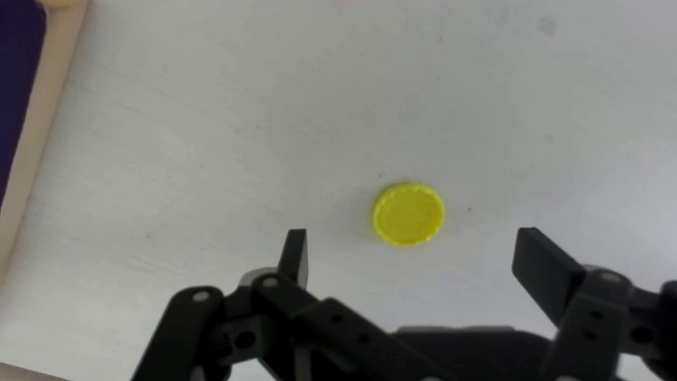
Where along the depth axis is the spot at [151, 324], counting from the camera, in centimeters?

20.5 centimetres

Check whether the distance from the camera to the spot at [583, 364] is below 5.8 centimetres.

no

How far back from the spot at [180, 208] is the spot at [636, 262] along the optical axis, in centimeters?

2.9 centimetres

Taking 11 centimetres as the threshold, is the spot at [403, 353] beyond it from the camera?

no

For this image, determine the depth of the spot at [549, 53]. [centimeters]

14.2 centimetres

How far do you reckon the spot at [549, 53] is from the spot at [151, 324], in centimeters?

22.3 centimetres

